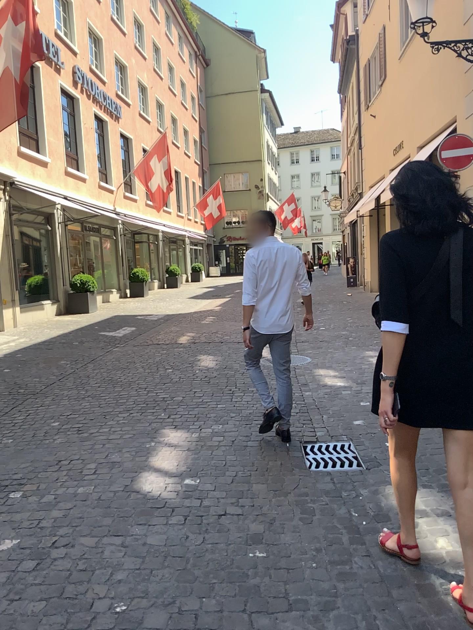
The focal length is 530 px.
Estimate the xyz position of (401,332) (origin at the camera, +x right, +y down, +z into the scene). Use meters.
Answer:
(0.60, 0.07, 1.93)

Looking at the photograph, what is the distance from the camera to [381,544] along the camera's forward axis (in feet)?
8.18

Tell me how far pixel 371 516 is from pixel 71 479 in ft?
6.13

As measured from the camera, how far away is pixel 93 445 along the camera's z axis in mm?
4008

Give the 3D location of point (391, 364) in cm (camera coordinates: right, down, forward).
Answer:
(57, 19, 194)

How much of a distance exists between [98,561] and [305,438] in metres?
2.05

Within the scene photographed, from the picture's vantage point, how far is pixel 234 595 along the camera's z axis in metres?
2.13

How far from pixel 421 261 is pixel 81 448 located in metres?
3.02

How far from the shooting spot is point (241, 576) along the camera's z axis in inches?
89.0

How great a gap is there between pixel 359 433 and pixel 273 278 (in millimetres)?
1448

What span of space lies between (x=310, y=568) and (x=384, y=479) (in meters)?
1.18

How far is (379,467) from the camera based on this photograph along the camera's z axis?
3529 millimetres

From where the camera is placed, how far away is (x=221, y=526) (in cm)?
269

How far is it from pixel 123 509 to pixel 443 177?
91.4 inches

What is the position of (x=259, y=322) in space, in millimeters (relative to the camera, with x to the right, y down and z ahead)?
(155, 68, 3836)

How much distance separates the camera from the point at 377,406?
212 cm

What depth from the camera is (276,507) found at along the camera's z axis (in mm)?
2912

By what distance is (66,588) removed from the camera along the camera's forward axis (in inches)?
87.8
